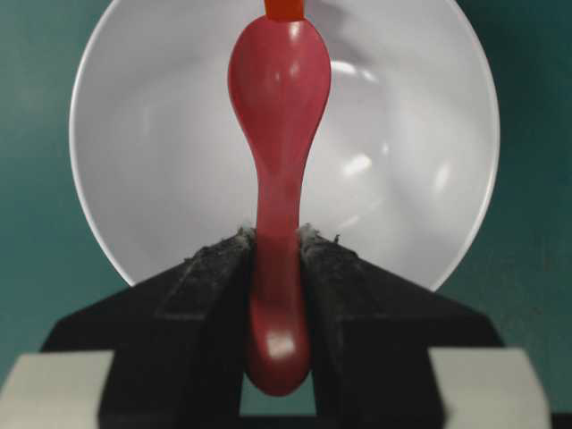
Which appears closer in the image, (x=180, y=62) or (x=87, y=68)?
(x=87, y=68)

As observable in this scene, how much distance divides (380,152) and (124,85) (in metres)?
0.111

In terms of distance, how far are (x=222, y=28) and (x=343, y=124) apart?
2.62 inches

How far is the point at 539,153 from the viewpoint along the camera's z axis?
0.260 metres

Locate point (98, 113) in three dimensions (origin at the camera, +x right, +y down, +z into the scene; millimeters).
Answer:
(-70, -41, 221)

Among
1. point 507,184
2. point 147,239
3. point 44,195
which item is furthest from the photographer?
point 44,195

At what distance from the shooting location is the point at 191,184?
0.259 meters

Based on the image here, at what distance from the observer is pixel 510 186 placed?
10.38 inches

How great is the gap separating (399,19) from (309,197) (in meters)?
0.086

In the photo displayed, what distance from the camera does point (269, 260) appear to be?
155 mm

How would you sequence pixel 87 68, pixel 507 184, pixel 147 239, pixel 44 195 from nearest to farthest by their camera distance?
pixel 87 68 < pixel 147 239 < pixel 507 184 < pixel 44 195

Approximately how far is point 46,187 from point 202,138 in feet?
0.292

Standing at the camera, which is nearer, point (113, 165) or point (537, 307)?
point (113, 165)

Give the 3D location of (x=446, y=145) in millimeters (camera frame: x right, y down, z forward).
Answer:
(63, -30, 224)

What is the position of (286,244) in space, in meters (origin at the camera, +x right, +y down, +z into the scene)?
(0.001, 0.006, 0.158)

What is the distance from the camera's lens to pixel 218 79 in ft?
0.837

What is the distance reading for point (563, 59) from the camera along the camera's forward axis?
0.252 metres

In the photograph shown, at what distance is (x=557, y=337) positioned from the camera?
0.271 metres

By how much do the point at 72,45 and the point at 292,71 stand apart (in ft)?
0.492

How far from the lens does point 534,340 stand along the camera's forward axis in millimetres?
273

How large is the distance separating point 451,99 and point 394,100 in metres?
0.035

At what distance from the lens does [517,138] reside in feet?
0.852
